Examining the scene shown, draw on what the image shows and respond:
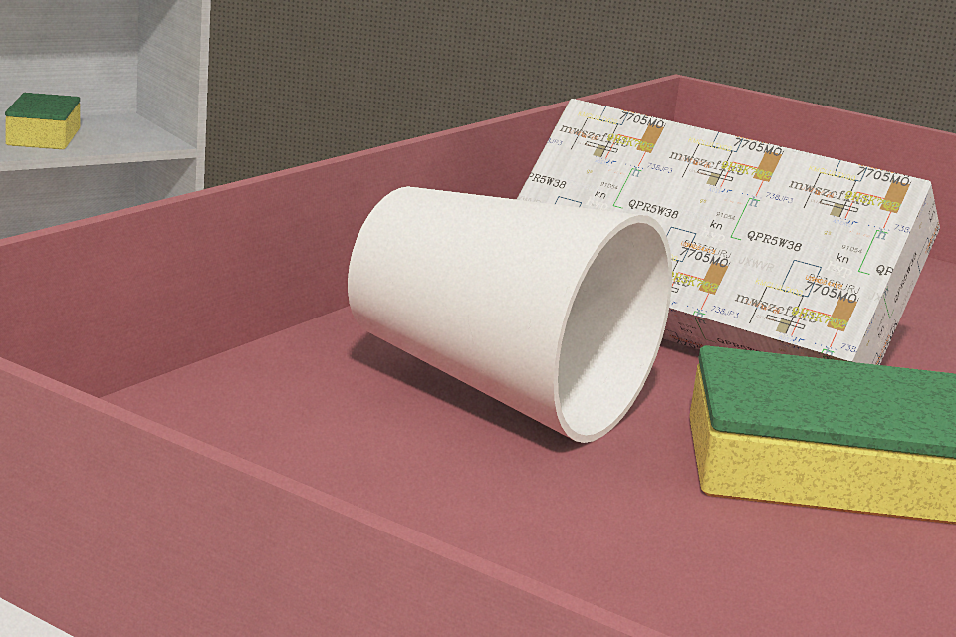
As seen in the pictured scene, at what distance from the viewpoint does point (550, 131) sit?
33.12 inches

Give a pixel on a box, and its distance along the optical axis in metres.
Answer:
[752, 231], 0.691 metres

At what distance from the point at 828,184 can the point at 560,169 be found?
12.9 centimetres

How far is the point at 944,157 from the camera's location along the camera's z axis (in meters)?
0.877

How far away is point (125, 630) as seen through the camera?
1.437ft

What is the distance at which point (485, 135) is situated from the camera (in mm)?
787

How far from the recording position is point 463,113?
11.549ft

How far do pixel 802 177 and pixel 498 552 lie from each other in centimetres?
26.5

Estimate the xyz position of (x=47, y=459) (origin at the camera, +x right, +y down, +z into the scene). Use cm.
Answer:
(-12.2, 4.0, 44.0)

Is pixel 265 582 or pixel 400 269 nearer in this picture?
pixel 265 582

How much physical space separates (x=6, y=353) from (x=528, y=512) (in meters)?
0.195

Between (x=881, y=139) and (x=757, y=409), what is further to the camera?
(x=881, y=139)

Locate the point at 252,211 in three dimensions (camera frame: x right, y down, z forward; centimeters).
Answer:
(-9.4, -4.5, 65.0)

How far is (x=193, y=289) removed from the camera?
0.632 m

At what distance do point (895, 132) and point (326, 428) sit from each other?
1.454 ft

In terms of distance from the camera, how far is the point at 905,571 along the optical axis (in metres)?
0.533

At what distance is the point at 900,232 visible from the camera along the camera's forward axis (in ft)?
2.182

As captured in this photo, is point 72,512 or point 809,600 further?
point 809,600
